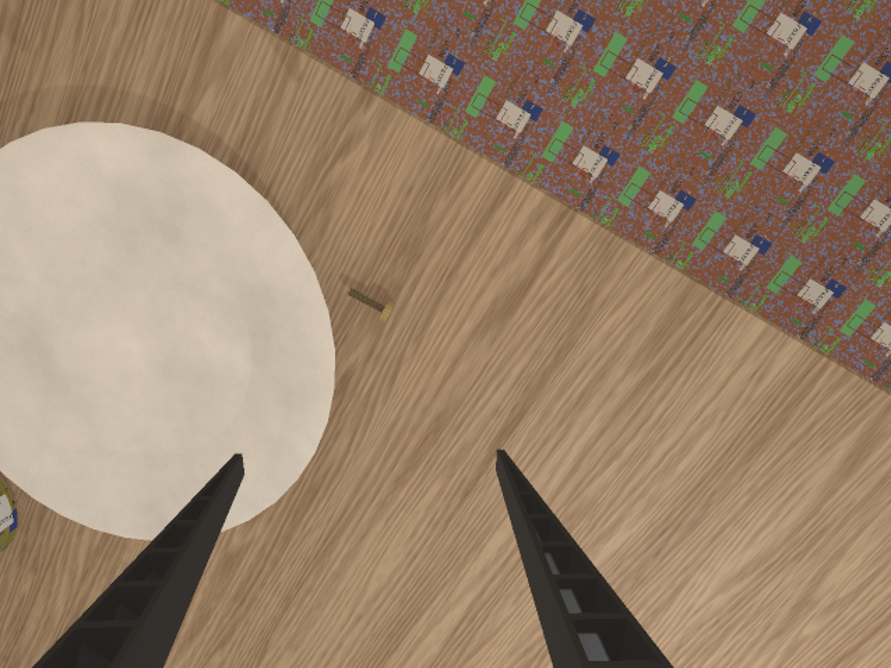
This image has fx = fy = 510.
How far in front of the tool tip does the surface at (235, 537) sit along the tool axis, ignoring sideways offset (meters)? around 0.125 meters
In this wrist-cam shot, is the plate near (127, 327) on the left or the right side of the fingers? left
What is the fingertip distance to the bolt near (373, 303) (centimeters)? around 12.1 centimeters
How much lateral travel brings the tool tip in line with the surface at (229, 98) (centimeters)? left by 7.8 centimeters
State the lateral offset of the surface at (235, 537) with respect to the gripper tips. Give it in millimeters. left by 97 millimeters
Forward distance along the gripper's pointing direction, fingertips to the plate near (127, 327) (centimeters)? around 13.8 centimeters
